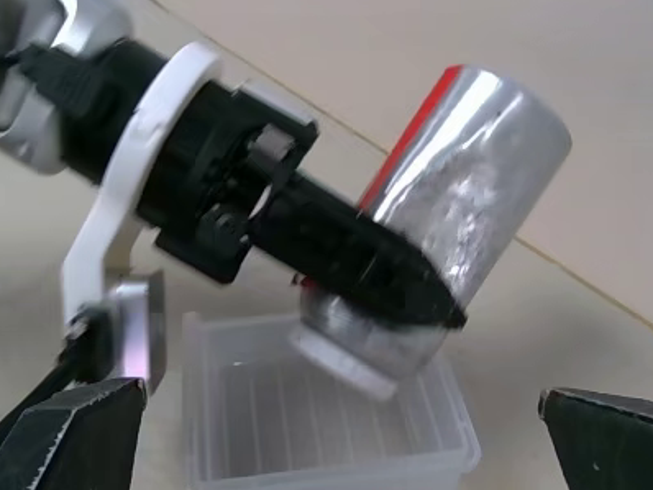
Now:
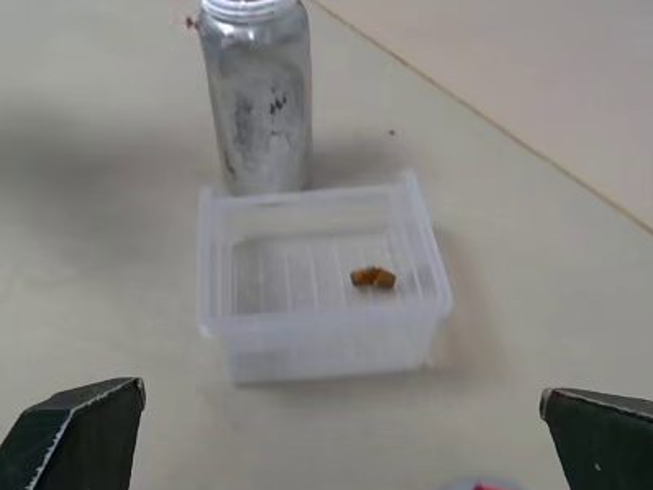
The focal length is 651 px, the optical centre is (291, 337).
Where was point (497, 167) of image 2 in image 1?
[503, 276]
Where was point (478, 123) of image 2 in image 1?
hidden
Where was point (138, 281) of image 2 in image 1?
hidden
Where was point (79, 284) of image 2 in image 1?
hidden
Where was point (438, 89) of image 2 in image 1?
hidden
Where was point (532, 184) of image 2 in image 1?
[541, 294]
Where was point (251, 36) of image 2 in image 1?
hidden
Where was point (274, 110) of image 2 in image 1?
hidden
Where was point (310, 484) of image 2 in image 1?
out of view
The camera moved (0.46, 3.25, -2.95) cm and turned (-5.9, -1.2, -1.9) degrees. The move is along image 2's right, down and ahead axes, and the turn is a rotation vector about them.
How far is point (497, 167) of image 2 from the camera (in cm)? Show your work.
Match in image 1: (503, 276)
Lens distortion: small
Without the rotation = (503, 276) rotated by (5.9, 1.2, 1.9) degrees = (525, 214)
Parallax in y = 214 - 167 = 47 px
Pixels from centre = 214 - 337 = -123 px
Depth = (focal length * move down - pixels from centre * move ahead) / parallax = (651 * 3.25 - (-123) * (-2.95)) / 47 = (2115.75 - 362.85) / 47 = 1752.9 / 47 = 37.3 cm
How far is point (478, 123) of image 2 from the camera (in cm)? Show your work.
Match in image 1: hidden, so can't triangulate
Estimated depth: about 39.8 cm
